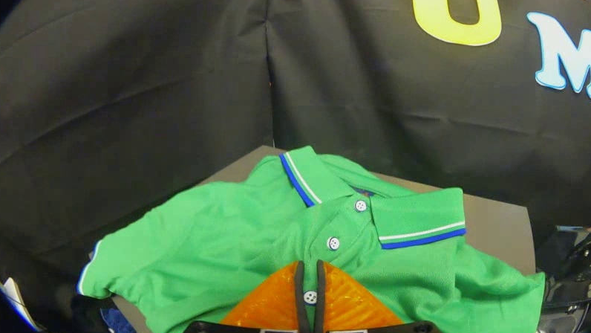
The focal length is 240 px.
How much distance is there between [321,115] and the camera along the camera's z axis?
80.8cm

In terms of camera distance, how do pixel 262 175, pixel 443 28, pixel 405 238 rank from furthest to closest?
pixel 443 28
pixel 262 175
pixel 405 238

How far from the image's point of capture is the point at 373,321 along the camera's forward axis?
72 millimetres

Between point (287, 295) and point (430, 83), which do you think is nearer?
point (287, 295)

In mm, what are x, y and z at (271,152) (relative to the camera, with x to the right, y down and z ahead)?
(-36, -24, 364)

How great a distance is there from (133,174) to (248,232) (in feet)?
1.771

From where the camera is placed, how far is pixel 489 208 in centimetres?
19.3

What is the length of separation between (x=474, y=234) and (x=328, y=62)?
712 millimetres

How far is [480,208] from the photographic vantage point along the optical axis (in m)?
0.197

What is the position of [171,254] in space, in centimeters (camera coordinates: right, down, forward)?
(-10.3, 8.1, 16.8)

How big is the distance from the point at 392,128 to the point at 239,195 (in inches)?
25.54

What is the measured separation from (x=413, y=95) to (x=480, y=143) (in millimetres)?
271

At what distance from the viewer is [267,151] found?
36.7cm

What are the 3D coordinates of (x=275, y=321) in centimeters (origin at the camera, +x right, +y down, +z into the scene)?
(-0.9, 6.8, 7.5)

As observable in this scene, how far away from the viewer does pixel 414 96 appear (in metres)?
0.648

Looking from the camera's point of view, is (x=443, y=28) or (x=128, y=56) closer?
(x=128, y=56)

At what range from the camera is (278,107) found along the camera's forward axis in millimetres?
835

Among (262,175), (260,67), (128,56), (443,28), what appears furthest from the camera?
(260,67)

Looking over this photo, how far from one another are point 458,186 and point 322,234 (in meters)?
0.723

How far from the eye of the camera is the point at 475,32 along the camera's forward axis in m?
0.455

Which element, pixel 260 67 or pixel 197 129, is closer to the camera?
pixel 197 129

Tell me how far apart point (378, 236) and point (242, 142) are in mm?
686

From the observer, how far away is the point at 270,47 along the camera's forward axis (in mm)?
720
